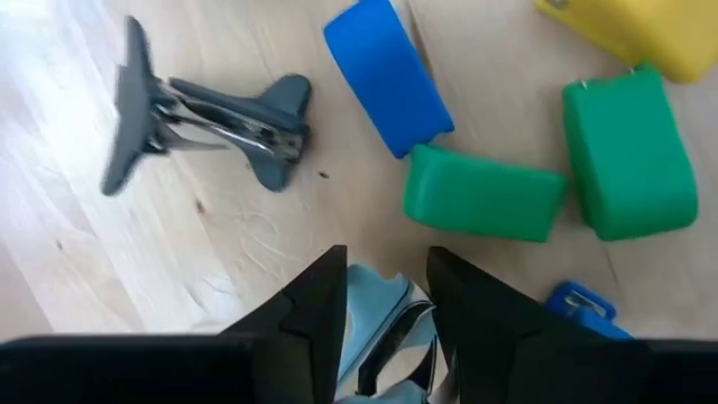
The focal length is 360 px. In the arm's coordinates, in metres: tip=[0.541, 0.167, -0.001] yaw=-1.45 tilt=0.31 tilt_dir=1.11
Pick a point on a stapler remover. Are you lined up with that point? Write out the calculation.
Stapler remover: at (381, 326)
Where the gripper would land: (396, 259)
Gap right in the image ≈ -0.002 m
Gap up in the image ≈ -0.016 m
Image right, in the arm's axes = (cos(yaw), sin(yaw)) = (cos(-1.45), sin(-1.45)) = (0.121, -0.993)
Image up, in the arm's axes = (-sin(yaw), cos(yaw)) = (0.993, 0.121)
Move = gap right · image right + gap up · image up = -0.002 · (0.121, -0.993) + (-0.016) · (0.993, 0.121) = (-0.016, 0.000) m
Target = tip + move = (0.541, 0.167) + (-0.016, 0.000) = (0.525, 0.167) m
Distance to move = √((-0.016)² + 0.000²) = 0.016 m
Lined up (within 0.02 m)? 0.016 < 0.02, so yes
